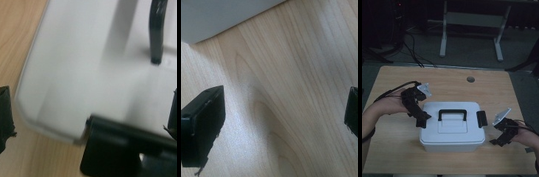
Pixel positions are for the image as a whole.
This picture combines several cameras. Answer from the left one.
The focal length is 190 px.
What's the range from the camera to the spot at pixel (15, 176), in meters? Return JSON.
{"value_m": 0.241}
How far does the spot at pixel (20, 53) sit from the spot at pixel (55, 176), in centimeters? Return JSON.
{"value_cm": 18.5}
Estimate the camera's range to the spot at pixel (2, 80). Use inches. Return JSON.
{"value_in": 10.5}
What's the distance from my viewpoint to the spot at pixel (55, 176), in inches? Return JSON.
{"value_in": 9.6}
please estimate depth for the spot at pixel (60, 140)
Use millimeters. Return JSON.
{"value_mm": 252}
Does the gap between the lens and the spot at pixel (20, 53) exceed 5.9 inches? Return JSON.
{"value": true}
